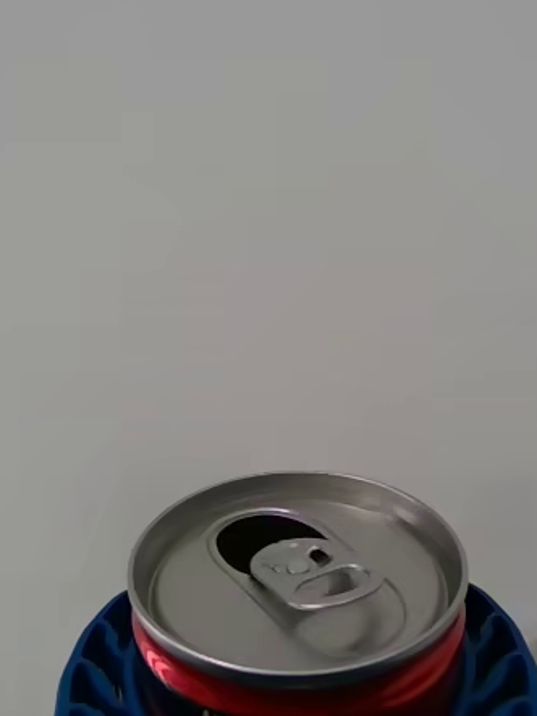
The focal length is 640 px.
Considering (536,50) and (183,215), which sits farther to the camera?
(183,215)

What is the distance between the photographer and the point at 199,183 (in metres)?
0.34

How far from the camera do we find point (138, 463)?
394mm

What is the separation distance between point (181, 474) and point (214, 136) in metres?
0.20

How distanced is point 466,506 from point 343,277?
0.14 meters

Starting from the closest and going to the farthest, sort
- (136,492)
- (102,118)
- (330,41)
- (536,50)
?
(536,50) → (330,41) → (102,118) → (136,492)

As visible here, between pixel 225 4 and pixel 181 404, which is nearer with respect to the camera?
pixel 225 4

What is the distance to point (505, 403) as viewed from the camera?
31.3 cm

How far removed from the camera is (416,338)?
12.61 inches

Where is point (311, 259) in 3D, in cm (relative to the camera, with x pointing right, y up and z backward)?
(2.2, 5.1, -32.8)

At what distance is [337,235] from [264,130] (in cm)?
6.3

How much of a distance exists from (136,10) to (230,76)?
0.192ft

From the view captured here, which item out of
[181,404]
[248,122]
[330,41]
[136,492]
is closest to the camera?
[330,41]

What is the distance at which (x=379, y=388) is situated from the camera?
1.093 ft

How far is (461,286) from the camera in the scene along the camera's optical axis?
0.31m

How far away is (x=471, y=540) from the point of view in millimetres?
337

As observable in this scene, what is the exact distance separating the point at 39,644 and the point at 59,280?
0.27m

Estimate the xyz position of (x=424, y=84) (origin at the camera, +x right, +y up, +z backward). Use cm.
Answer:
(7.2, 12.5, -28.9)

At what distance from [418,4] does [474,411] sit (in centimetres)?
19.3

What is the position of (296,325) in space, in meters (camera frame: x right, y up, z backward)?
(0.015, 0.017, -0.339)

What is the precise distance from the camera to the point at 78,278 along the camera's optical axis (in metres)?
0.38

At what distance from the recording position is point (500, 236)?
0.29 meters

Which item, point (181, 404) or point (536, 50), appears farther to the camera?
point (181, 404)
